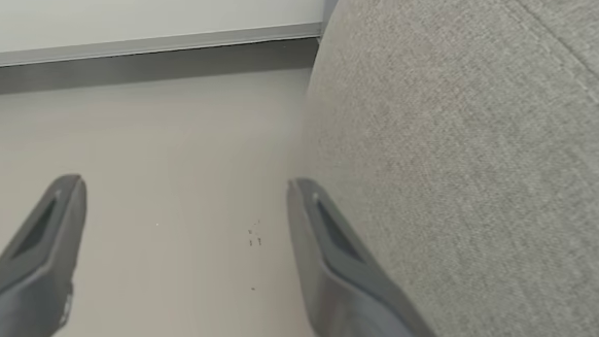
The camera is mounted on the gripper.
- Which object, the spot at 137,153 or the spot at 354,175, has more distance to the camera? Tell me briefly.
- It's the spot at 137,153.
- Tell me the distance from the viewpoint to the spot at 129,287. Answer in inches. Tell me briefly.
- That's 19.0 inches.
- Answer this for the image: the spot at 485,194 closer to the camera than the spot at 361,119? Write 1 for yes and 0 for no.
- 1
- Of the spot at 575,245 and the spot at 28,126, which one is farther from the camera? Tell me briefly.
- the spot at 28,126
